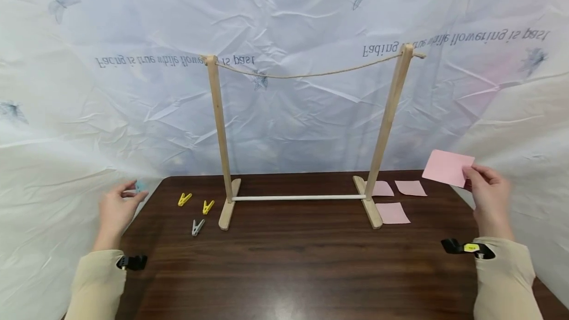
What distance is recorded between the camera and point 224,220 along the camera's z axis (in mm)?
607

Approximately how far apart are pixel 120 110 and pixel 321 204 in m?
0.640

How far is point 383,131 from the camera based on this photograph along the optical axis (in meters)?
0.485

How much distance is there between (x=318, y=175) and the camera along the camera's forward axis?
0.814 m

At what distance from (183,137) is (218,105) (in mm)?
256

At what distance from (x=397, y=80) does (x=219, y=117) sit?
1.217 ft

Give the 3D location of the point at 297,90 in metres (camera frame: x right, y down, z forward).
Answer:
(0.030, -0.187, 0.520)

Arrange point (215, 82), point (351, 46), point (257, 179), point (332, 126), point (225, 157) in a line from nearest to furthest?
point (215, 82) → point (351, 46) → point (225, 157) → point (332, 126) → point (257, 179)

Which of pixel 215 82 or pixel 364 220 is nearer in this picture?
pixel 215 82

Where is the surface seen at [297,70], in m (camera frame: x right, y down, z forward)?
(0.028, -0.225, 0.483)

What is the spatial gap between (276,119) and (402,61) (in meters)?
0.316

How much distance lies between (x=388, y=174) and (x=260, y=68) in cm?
59.3

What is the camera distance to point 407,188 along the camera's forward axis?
2.273 feet

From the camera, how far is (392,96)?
1.410 ft

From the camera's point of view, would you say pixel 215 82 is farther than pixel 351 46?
No

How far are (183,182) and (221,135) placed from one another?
427mm

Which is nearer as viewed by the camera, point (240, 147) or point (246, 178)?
point (240, 147)

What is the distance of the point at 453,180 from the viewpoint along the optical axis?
463 millimetres

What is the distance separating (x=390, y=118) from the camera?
1.516ft

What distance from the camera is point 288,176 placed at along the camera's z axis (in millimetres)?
803

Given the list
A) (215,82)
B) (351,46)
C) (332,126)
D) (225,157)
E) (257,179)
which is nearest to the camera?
(215,82)

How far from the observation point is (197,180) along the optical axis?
2.767ft

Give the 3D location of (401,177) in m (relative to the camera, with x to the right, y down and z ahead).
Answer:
(0.406, 0.068, 0.750)
